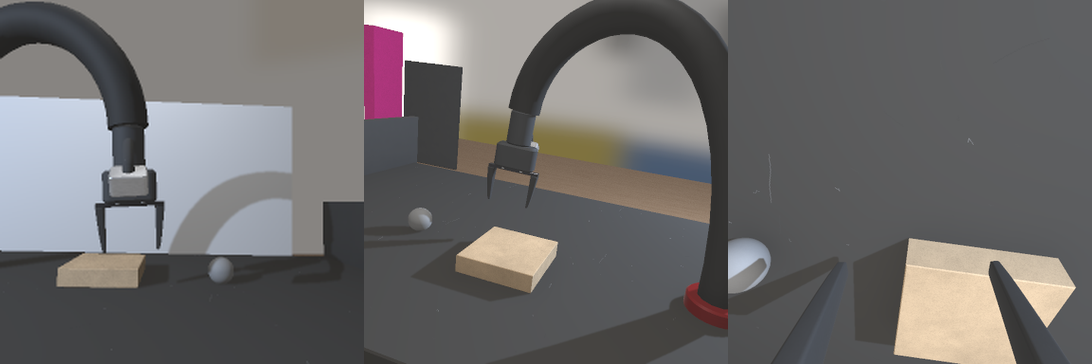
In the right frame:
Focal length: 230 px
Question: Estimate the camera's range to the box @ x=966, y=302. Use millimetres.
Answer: 181 mm

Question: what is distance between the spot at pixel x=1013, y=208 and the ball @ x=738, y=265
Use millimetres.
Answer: 208 mm

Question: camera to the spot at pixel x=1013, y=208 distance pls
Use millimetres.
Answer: 168 mm

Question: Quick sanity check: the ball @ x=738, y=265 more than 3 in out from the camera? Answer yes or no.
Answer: yes

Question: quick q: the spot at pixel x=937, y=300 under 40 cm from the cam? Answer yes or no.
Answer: yes

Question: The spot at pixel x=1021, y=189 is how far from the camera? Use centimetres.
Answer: 16 cm

